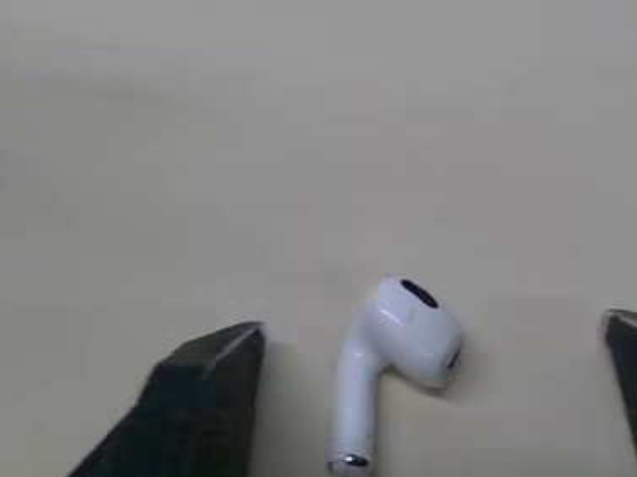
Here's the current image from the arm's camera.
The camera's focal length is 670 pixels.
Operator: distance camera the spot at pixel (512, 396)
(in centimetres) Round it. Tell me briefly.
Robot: I'd estimate 10 cm.
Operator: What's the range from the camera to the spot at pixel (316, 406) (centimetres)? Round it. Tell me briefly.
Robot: The spot at pixel (316, 406) sits about 10 cm away.
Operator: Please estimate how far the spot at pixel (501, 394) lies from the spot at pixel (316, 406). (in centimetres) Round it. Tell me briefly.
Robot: The distance is about 3 cm.
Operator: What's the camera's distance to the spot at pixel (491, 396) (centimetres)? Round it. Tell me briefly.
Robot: It's about 10 cm away.
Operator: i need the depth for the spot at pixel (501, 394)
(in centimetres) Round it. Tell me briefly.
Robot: It's 10 cm away.
